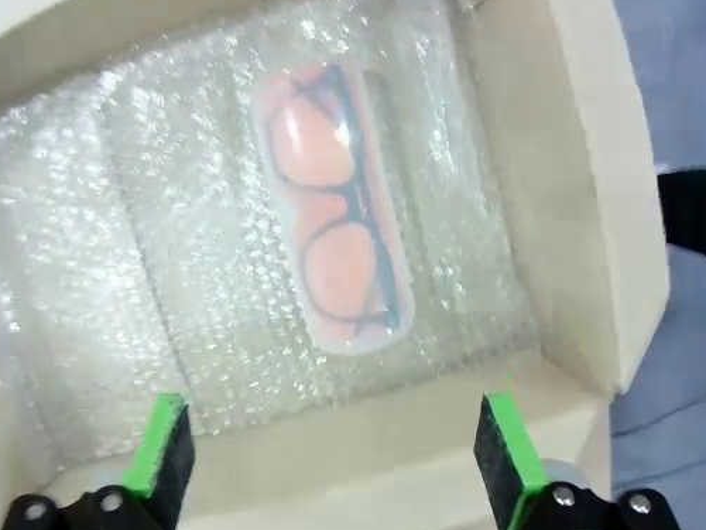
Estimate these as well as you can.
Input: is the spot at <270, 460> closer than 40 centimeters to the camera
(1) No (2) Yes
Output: (2)
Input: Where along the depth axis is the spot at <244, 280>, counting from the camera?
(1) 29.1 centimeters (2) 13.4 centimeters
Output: (1)
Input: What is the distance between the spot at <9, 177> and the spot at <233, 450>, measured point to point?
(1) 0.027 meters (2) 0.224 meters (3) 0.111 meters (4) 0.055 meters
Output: (2)
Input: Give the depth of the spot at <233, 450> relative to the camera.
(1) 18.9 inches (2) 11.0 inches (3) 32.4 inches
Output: (2)
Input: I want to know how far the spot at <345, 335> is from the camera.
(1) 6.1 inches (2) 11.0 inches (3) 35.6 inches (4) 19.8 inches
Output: (2)
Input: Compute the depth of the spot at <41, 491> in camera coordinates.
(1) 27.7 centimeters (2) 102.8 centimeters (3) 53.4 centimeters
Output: (1)
